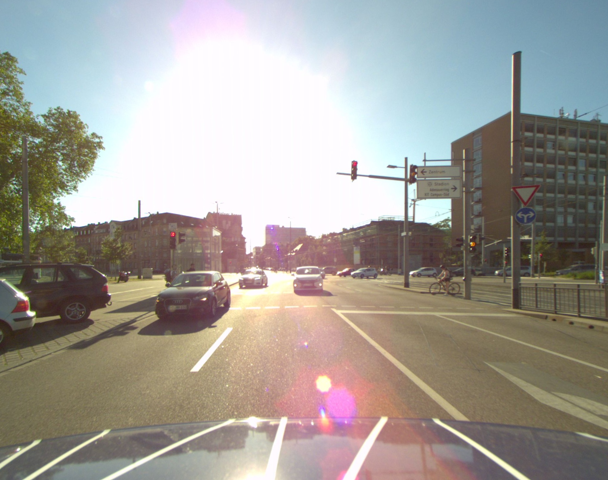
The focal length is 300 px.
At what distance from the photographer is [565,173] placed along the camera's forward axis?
80812mm

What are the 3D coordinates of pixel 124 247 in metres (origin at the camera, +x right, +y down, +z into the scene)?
(-19.67, 0.93, 31.14)

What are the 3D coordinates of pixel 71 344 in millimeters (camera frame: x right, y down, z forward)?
(-5250, 2341, 6109)

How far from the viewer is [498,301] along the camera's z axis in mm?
14279

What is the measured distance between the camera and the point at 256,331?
717 centimetres

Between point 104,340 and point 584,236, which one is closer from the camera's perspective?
point 104,340

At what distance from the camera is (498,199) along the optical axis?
77934mm

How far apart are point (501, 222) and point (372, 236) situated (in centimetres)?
3045

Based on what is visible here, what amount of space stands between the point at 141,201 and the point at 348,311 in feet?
118

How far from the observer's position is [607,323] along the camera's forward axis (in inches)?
327

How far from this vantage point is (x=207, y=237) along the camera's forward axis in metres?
19.5

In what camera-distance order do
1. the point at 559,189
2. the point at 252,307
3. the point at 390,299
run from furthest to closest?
1. the point at 559,189
2. the point at 390,299
3. the point at 252,307

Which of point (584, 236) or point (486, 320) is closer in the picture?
point (486, 320)

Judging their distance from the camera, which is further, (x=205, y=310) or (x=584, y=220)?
(x=584, y=220)

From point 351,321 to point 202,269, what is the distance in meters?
14.0

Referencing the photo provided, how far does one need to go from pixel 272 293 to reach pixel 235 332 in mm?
10394

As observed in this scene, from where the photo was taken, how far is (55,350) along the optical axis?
5.62 meters

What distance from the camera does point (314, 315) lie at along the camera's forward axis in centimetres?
921

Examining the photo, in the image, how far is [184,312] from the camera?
25.6 feet

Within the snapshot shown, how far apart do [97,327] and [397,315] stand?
9.10m

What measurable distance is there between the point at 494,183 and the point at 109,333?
90.6 meters

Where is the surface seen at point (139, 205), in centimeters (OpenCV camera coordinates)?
(-2121, -429, 3711)

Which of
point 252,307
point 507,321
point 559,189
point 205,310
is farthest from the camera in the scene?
point 559,189
